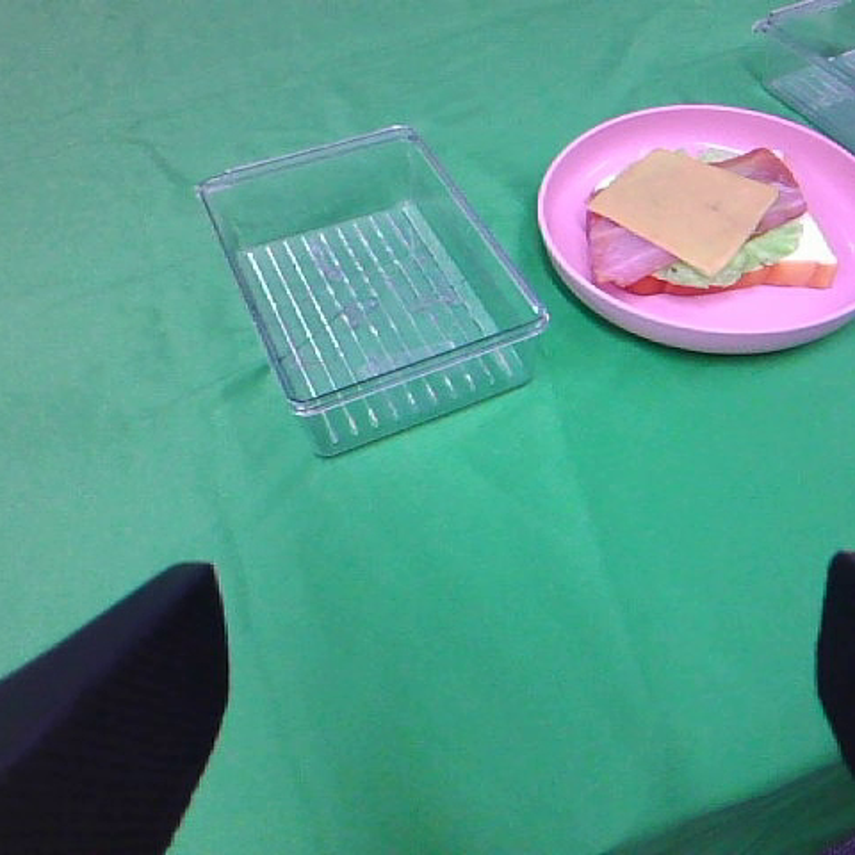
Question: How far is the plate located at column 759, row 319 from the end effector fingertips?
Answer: Roughly 40.6cm.

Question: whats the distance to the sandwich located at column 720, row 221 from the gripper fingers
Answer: Roughly 42.8cm.

